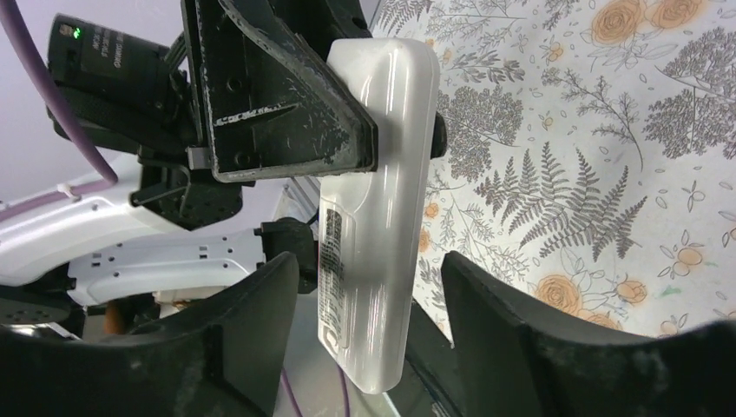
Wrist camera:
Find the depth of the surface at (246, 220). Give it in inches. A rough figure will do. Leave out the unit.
31
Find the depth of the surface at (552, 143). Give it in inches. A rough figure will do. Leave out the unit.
13
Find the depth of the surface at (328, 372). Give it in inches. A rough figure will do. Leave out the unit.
23
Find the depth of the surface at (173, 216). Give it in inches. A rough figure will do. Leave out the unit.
11
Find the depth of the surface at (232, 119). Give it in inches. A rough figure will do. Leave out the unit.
6
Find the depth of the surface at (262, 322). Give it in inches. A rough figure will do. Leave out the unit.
4
